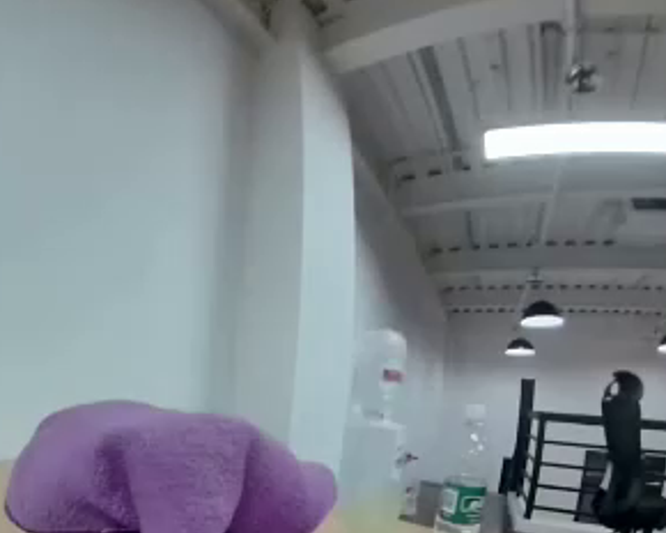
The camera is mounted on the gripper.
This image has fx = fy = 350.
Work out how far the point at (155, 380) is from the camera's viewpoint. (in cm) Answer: 86.5 centimeters or so.
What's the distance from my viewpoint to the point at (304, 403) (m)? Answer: Looks like 1.163 meters.
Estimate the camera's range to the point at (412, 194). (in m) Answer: 3.732 meters, roughly.
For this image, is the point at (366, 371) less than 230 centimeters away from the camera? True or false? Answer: True
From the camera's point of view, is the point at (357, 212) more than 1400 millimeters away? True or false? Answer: True
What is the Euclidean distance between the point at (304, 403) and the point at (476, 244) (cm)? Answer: Close to 435.0 centimeters.
